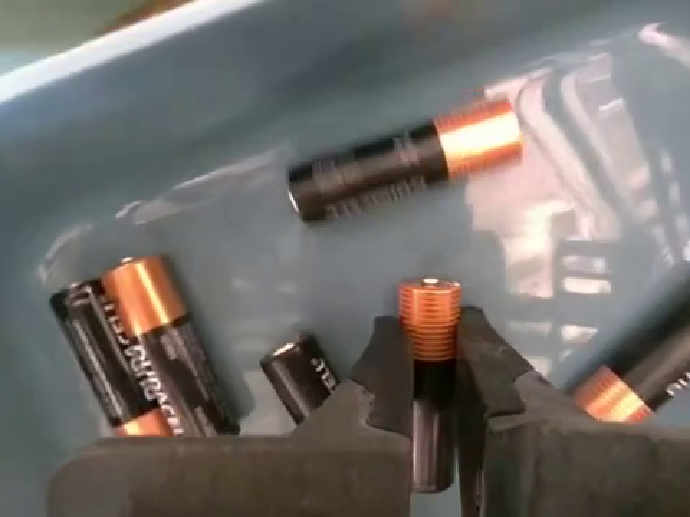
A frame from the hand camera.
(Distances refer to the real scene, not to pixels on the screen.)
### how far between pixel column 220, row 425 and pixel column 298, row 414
Straight line: 19 mm.

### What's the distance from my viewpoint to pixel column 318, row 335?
Depth: 108 mm.

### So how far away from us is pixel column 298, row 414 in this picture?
104 mm from the camera.

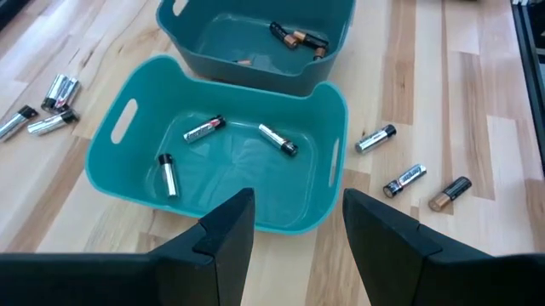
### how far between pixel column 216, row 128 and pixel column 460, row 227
Straight line: 277 mm.

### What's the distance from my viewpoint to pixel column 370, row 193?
Depth: 291 mm.

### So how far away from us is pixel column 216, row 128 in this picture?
316 mm from the camera.

